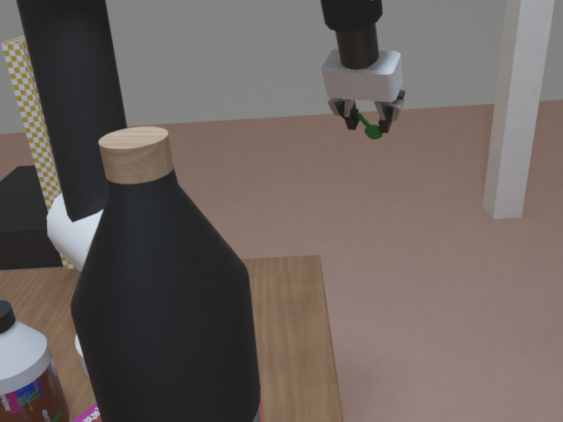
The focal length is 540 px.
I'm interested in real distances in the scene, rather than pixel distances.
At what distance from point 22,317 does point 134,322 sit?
490 mm

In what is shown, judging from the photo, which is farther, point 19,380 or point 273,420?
point 273,420

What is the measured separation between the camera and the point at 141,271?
23.4 cm

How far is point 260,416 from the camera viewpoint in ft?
0.99

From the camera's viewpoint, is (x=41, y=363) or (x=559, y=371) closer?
(x=41, y=363)

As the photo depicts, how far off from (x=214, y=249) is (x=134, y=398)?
0.254 feet

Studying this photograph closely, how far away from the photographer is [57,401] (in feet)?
1.51

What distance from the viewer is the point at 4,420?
16.96 inches

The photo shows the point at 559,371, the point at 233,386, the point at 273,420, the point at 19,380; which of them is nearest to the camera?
the point at 233,386

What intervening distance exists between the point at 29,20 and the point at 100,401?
0.972ft

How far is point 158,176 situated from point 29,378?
28.3cm

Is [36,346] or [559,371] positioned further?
[559,371]

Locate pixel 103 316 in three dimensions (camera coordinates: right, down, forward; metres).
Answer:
(-0.078, 0.046, 0.238)

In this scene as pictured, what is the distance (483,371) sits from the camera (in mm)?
1797

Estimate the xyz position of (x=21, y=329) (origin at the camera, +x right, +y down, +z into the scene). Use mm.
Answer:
(-209, 95, 435)

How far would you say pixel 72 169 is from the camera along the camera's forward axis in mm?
457

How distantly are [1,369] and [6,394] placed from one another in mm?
21

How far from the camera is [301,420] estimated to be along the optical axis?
48.5cm

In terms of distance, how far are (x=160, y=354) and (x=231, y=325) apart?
0.04m

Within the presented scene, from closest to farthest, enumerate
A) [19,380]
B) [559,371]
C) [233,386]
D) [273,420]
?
[233,386], [19,380], [273,420], [559,371]

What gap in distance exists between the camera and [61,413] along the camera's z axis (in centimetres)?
46.6

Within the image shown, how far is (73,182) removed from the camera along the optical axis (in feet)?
1.52

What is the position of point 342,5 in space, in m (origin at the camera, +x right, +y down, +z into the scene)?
(0.064, -0.215, 0.567)
